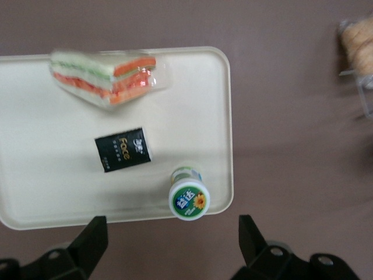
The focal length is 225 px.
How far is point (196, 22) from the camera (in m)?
0.339
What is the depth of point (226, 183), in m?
0.379
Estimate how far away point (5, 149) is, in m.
0.349
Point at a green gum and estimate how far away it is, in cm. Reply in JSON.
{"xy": [189, 198], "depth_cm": 29.3}
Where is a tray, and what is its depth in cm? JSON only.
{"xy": [35, 192], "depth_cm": 36.3}
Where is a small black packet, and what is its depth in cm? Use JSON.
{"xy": [122, 149], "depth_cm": 33.2}
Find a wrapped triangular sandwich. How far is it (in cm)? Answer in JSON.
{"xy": [107, 74], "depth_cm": 24.6}
